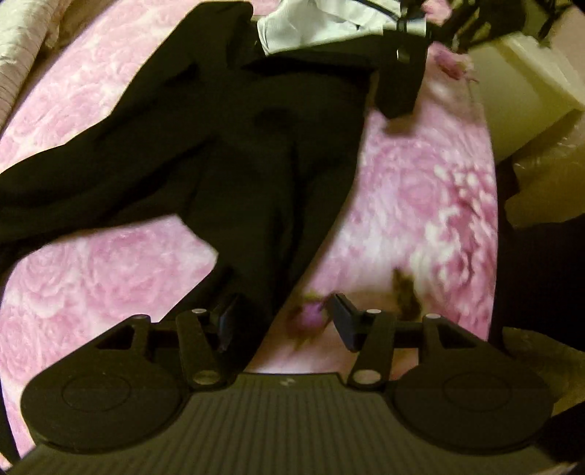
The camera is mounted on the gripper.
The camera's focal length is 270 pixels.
<question>Estimate the distance between the camera and the spot at pixel column 109, row 62.</question>
<answer>~325mm</answer>
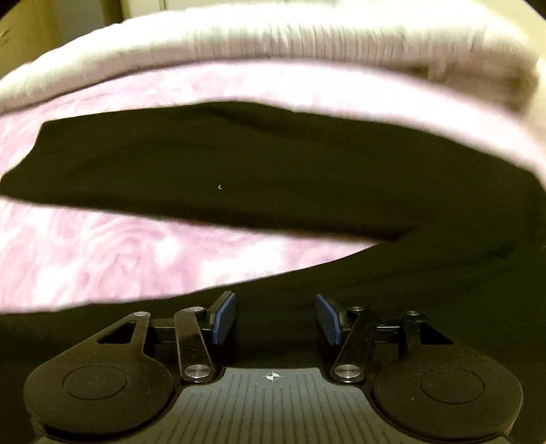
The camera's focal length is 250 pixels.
<question>Estimate the distance between the camera and the spot at pixel column 124, row 231.</question>
<answer>~203mm</answer>
